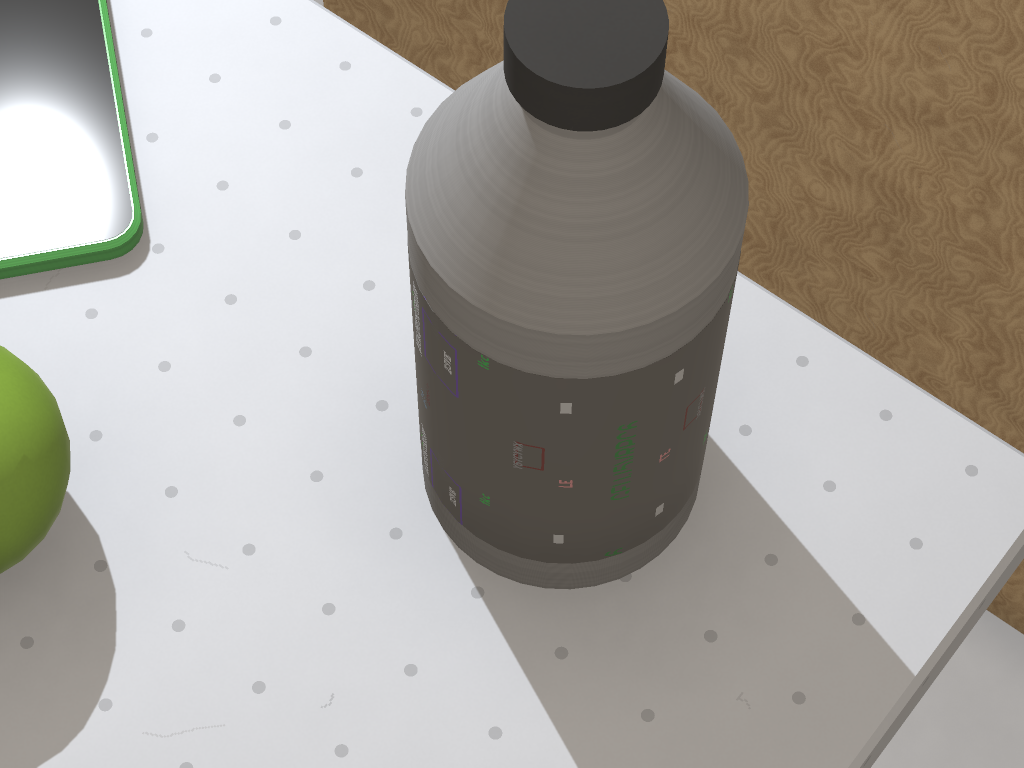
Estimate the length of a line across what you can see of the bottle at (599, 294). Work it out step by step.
Real span: about 6.7 cm
Endpoints: (411, 294), (732, 294)
Span in pixels = 732 - 411 = 321 px
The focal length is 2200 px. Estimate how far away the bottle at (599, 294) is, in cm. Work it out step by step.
Distance from the camera = focal length * real span / span in pixels = 2200 * 6.7 / 321 = 45.9 cm
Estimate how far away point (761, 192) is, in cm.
122.4
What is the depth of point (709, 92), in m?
1.186
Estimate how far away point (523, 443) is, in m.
0.470
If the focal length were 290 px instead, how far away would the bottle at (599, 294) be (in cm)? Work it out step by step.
Distance from the camera = focal length * real span / span in pixels = 290 * 6.7 / 321 = 6.1 cm
